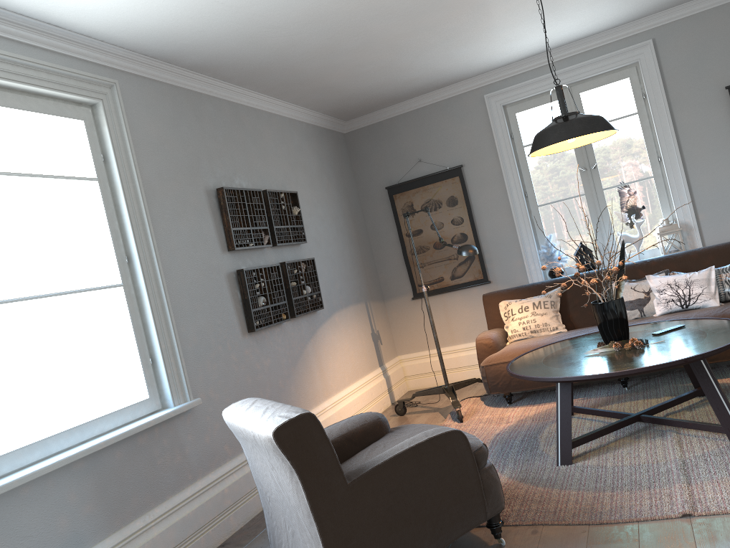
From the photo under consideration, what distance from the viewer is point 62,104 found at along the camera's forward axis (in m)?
3.17

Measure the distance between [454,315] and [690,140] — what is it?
252 cm

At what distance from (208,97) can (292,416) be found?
2.77 metres

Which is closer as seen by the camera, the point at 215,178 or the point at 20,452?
the point at 20,452

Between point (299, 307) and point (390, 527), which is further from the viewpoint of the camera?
point (299, 307)

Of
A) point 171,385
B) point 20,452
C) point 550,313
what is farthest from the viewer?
point 550,313

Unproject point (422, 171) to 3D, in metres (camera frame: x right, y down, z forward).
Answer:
(0.55, -0.98, 6.12)

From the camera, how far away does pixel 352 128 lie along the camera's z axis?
6.32 metres

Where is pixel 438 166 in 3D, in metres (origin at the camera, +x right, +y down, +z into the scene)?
(0.70, -1.03, 6.05)

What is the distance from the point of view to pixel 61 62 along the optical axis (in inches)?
125

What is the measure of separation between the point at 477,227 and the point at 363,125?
1.52m

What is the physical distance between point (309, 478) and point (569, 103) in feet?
14.8

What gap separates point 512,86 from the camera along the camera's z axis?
569cm

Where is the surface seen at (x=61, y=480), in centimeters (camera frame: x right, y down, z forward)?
(-127, 87, 267)

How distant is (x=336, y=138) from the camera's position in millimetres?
6176

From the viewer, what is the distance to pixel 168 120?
12.6 ft

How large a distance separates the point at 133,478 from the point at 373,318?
3.28 meters

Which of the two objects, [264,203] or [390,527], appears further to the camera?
[264,203]

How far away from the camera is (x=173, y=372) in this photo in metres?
3.39

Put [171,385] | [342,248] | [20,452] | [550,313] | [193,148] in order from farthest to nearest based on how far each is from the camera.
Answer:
[342,248], [550,313], [193,148], [171,385], [20,452]

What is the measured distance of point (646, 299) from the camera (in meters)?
4.65

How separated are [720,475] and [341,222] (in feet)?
12.5

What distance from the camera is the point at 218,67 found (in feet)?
13.4
